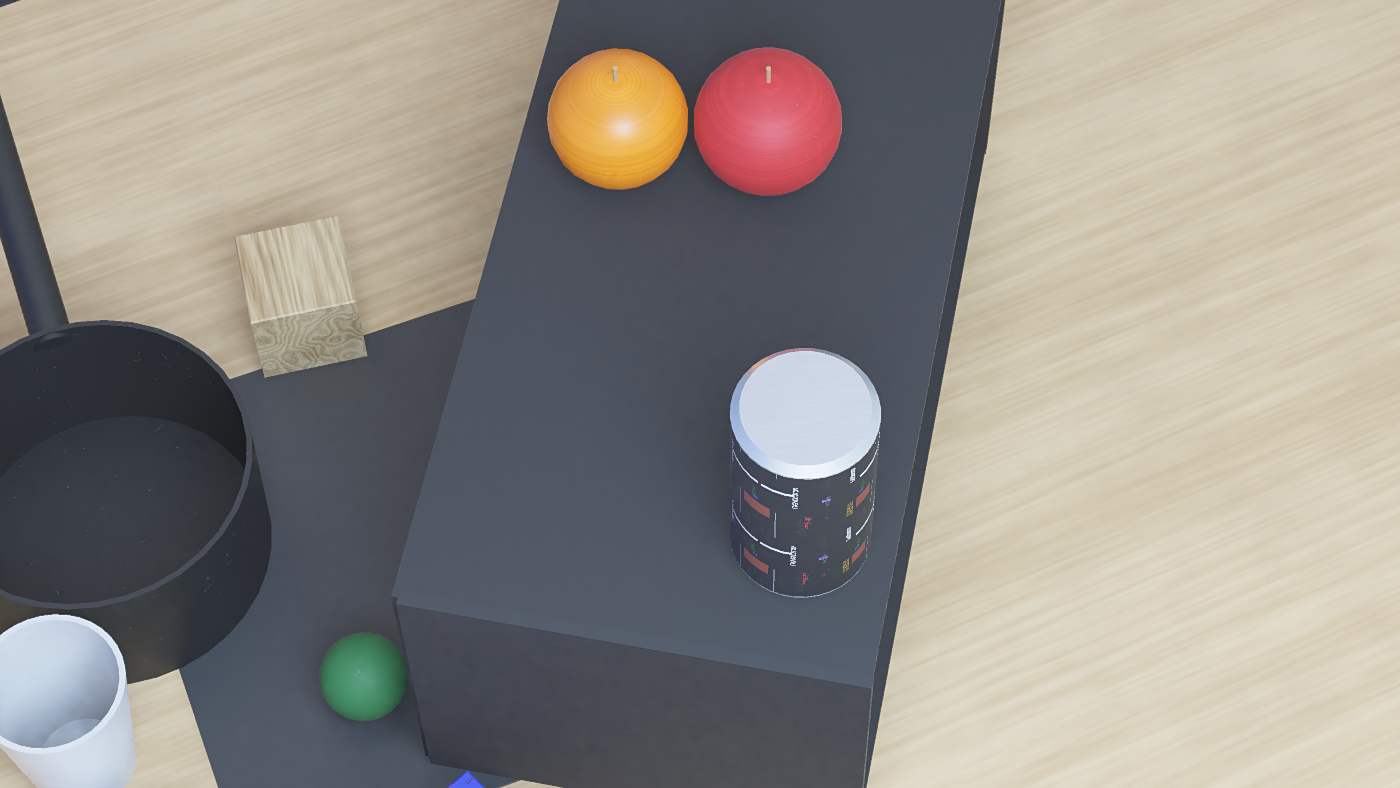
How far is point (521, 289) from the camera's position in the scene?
1.495m

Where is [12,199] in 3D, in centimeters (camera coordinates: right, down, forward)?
(-36.7, -10.4, 161.5)

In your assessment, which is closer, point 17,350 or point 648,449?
point 648,449

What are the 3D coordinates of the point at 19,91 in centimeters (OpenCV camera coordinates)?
(-40.3, -17.9, 178.9)

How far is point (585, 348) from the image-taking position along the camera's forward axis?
1.477 meters

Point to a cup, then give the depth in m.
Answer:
(65,703), 1.562 m

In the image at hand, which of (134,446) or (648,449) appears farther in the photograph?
(134,446)

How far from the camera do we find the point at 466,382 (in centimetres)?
146.8

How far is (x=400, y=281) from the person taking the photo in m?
1.718

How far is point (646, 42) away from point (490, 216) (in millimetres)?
209

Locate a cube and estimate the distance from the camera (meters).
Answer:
(300, 296), 1.642 meters

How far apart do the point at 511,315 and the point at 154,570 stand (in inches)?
10.76

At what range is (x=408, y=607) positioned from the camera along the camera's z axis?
1.407m

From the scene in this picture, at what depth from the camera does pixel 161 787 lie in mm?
1561

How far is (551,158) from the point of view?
153.5 cm

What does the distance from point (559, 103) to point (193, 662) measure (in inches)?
14.29

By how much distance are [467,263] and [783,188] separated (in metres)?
0.292

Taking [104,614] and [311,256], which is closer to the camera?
[104,614]

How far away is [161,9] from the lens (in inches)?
71.61
